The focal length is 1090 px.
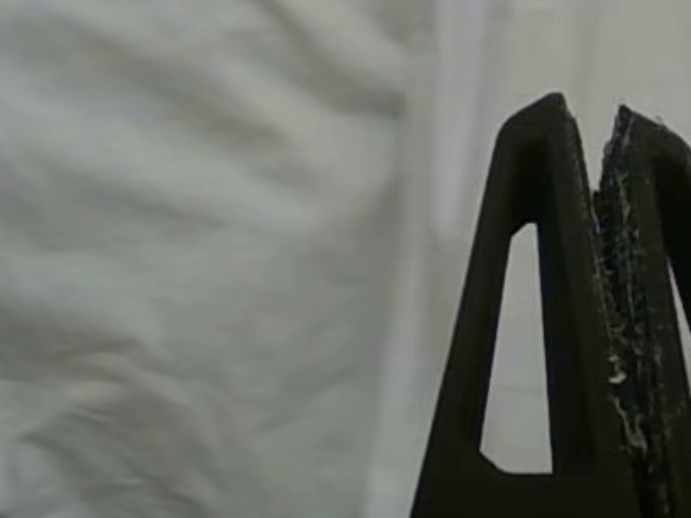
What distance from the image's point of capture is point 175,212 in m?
0.444

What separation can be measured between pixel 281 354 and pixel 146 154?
0.095 m

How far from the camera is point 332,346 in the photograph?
0.454 meters

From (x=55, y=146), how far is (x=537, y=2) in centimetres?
20.2

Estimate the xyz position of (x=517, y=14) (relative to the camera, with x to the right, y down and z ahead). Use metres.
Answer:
(0.059, -0.084, 0.367)

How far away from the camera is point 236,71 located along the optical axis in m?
0.428

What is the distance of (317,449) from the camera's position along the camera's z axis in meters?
0.467

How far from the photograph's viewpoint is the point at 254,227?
440 mm

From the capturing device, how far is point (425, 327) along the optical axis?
388mm

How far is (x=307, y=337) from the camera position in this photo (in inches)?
17.76

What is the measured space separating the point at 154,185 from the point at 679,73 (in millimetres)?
209

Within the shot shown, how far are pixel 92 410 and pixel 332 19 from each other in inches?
7.60

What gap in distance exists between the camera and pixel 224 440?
0.464 metres

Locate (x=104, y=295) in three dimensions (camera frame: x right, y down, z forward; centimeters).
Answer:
(-9.4, 1.3, 45.7)

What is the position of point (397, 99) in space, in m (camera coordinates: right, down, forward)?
(0.021, -0.062, 0.422)

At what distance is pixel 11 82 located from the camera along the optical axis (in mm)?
450
